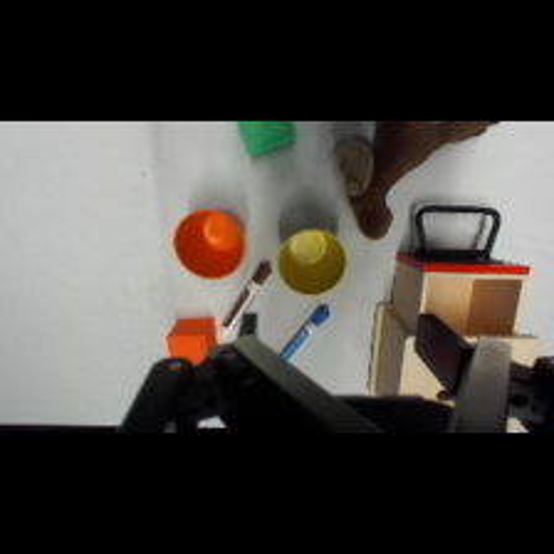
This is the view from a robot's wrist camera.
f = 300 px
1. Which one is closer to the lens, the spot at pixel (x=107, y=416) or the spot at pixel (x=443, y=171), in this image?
spot at pixel (x=443, y=171)
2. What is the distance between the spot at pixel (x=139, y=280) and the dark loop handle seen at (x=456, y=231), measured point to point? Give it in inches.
17.7
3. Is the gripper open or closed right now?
Open, jaws wide apart
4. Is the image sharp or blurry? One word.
Blurry
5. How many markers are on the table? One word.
Two
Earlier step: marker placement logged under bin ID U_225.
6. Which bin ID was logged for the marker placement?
The marker placement was logged under bin ID U_225.
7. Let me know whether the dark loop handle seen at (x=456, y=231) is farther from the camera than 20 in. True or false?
False.
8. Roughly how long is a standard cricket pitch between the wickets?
About 20 metres (22 yards)
